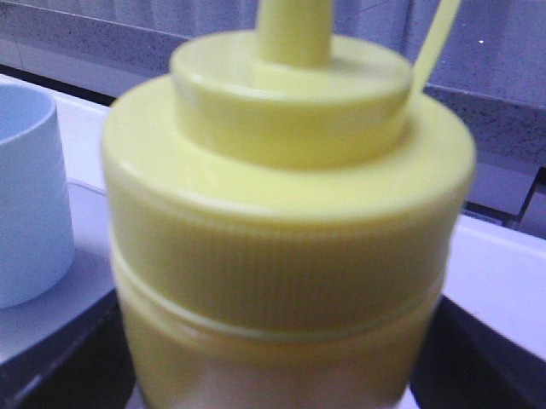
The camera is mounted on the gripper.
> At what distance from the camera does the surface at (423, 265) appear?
The camera is 3.0 inches from the surface at (423, 265).
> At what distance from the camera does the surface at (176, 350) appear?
The camera is 2.6 inches from the surface at (176, 350).
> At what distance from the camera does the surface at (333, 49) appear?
The camera is 2.9 inches from the surface at (333, 49).
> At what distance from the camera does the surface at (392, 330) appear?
The camera is 2.8 inches from the surface at (392, 330).
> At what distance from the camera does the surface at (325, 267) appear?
The camera is 2.2 inches from the surface at (325, 267).
